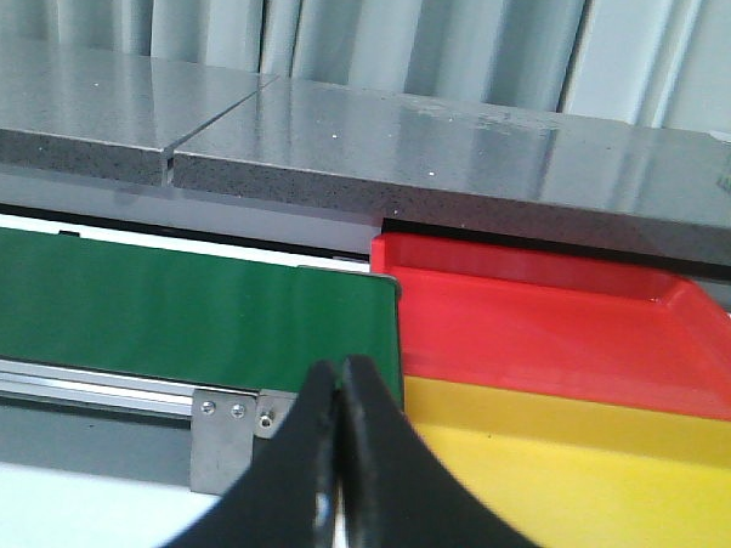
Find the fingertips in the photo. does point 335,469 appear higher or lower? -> In the photo, point 335,469 appears lower than the fingertips.
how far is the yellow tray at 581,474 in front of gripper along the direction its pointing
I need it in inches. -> I'd say 8.1 inches.
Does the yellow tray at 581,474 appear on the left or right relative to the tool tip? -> Right for the yellow tray at 581,474.
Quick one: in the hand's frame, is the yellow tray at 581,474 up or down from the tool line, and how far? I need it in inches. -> You'd move 7.7 inches down.
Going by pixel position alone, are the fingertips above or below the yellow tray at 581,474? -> The fingertips appear above the yellow tray at 581,474 in the photo.
